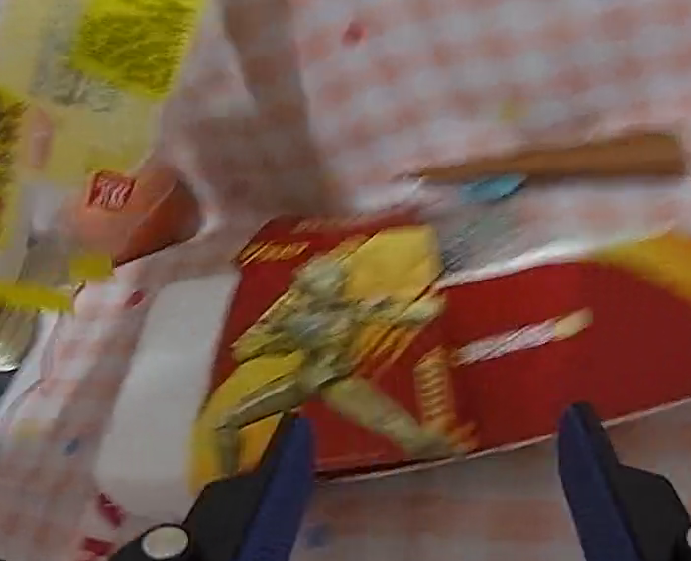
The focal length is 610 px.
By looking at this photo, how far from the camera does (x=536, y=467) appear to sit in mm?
181

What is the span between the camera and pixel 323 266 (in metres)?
0.246

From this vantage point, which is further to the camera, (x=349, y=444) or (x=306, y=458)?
(x=349, y=444)

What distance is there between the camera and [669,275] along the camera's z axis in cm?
18.9

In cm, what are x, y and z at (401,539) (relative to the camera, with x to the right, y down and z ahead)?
(1.6, 8.1, 17.8)

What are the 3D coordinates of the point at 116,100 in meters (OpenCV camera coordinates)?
(-0.090, -0.068, 0.217)

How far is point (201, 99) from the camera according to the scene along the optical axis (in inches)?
13.30

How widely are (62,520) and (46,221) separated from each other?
0.447 feet

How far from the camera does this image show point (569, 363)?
0.185 meters

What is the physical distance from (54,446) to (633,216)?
0.306m

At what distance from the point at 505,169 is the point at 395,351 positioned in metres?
0.132

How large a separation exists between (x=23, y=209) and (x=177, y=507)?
11.5 cm

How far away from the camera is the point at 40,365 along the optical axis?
34.9 centimetres

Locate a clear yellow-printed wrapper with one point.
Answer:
(76, 56)

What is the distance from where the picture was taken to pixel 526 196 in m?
0.282

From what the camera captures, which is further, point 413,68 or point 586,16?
point 413,68

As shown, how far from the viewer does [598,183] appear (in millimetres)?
275

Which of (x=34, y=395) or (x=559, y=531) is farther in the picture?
(x=34, y=395)
